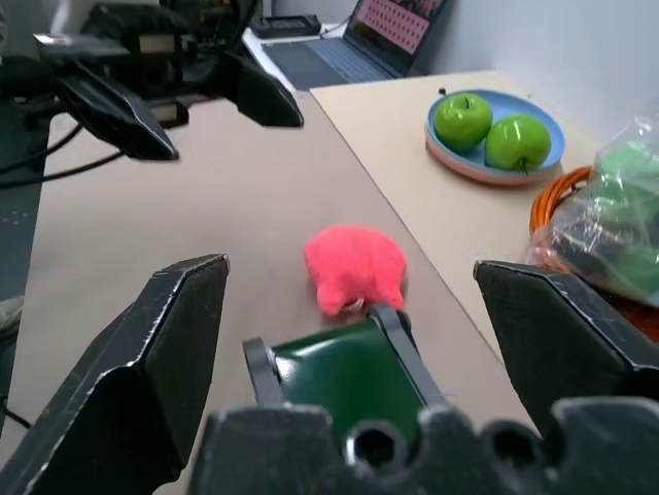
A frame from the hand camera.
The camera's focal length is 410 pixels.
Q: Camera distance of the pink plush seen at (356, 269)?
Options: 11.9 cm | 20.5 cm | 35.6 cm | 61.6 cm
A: 35.6 cm
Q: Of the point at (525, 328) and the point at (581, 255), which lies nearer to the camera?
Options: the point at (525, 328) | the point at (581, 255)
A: the point at (525, 328)
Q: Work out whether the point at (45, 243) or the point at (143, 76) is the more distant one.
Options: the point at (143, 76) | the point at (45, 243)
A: the point at (45, 243)
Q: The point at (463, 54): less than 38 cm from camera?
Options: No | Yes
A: No
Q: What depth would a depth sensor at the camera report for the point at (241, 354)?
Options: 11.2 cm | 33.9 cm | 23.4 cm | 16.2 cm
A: 33.9 cm
